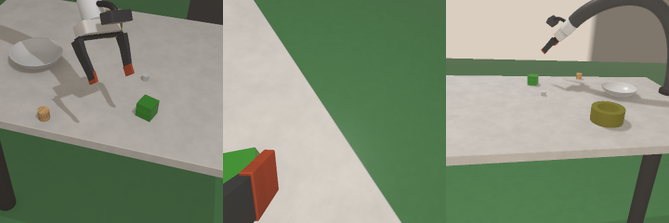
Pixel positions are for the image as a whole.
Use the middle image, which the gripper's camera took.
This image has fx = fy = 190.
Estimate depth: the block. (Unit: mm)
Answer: 194 mm
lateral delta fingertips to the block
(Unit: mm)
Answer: Left: 138 mm
